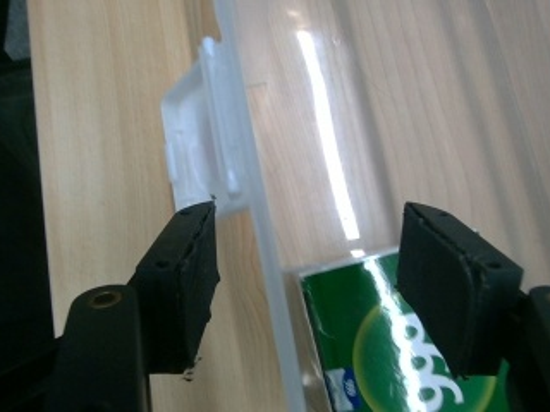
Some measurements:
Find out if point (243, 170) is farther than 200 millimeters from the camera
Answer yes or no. No.
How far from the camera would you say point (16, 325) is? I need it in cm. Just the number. 24.9
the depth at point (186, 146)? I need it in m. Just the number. 0.176
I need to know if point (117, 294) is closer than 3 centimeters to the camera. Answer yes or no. No.
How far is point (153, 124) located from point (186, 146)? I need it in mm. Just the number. 74
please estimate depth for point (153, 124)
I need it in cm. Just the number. 23.7
